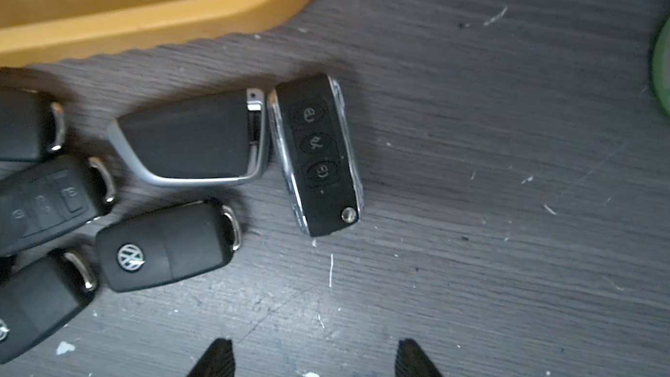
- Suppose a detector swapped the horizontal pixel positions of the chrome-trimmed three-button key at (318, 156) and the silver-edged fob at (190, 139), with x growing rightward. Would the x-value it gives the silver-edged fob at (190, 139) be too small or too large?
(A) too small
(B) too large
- (B)
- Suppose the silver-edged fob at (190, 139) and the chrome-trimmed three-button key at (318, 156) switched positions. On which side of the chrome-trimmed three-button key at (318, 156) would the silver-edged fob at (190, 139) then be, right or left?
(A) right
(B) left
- (A)
